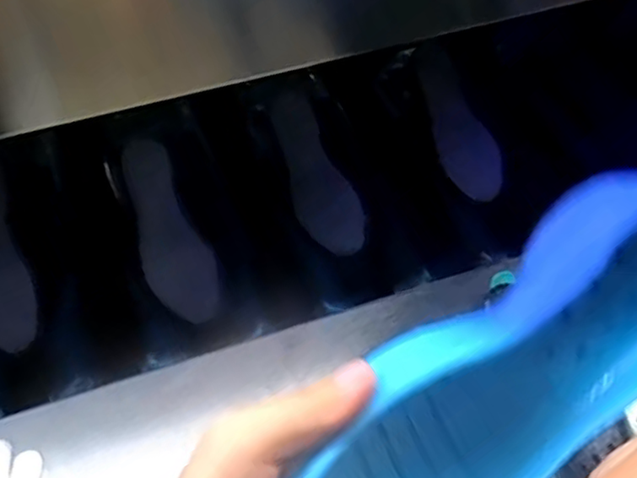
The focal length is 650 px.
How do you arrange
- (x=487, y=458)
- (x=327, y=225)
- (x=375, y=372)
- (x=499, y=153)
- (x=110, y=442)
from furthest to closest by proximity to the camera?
(x=499, y=153), (x=327, y=225), (x=110, y=442), (x=487, y=458), (x=375, y=372)

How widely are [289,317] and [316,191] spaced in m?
0.15

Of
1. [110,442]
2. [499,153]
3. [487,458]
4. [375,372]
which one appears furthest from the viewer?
[499,153]

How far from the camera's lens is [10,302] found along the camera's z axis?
2.243ft

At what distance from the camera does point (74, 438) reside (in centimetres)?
57.6

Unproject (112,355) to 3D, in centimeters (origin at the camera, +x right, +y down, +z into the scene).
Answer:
(-21.4, 12.1, 67.7)

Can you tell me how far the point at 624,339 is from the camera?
0.30 metres

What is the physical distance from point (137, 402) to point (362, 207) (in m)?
0.33

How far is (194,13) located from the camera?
75.1 centimetres

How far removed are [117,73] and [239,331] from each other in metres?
0.35

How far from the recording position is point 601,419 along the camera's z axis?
0.29 m

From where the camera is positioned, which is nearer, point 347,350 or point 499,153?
point 347,350

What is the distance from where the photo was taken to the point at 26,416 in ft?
1.89

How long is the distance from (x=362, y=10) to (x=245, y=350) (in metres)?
0.48

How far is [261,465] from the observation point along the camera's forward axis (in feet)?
0.67

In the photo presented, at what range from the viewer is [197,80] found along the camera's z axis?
793 mm

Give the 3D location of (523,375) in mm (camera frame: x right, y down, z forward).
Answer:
(85, 57, 274)

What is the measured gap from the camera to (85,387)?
2.136 feet

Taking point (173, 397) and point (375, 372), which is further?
point (173, 397)

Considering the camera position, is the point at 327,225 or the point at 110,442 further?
the point at 327,225

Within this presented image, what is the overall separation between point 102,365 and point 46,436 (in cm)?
10.8

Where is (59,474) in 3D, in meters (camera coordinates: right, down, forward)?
(-0.225, 0.204, 0.564)

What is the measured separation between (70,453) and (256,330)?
21.7cm
